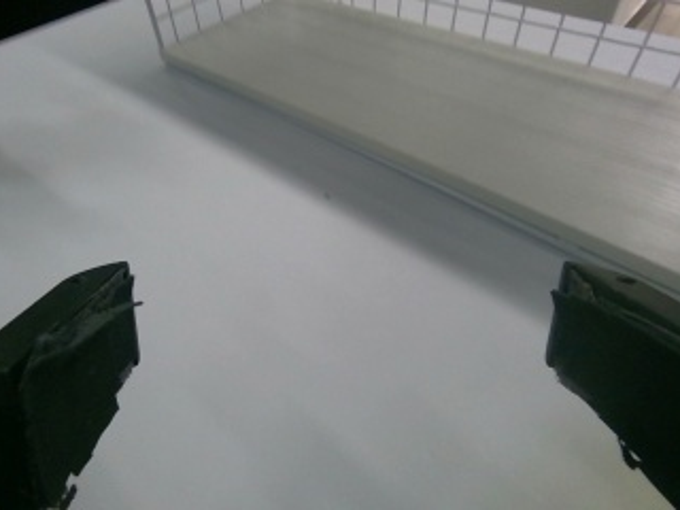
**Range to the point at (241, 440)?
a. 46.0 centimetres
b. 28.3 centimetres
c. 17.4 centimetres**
c

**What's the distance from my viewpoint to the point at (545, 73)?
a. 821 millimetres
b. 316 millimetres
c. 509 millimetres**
b

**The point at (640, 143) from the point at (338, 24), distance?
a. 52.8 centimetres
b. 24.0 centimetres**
b

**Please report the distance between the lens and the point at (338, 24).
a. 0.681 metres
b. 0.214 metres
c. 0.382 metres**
c

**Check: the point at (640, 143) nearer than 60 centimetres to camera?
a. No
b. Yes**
b

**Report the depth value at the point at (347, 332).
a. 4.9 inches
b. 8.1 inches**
b

